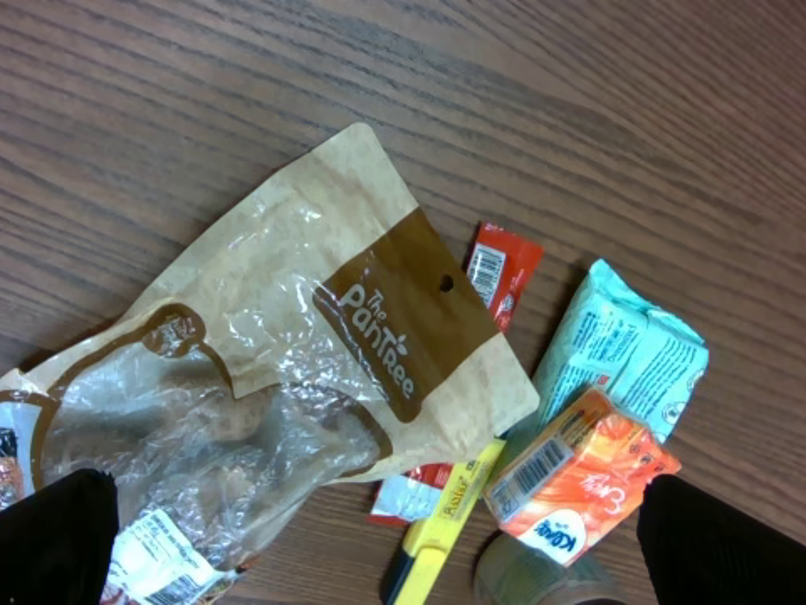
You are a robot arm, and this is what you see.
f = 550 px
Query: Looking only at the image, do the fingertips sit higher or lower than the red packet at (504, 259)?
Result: lower
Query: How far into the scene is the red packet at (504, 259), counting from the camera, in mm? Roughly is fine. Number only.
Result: 246
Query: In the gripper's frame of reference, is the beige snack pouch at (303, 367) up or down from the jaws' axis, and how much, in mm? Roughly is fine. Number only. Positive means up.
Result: -45
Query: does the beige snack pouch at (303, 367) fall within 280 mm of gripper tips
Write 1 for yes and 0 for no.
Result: 1
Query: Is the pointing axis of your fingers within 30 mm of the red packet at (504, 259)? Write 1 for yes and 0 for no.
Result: 0
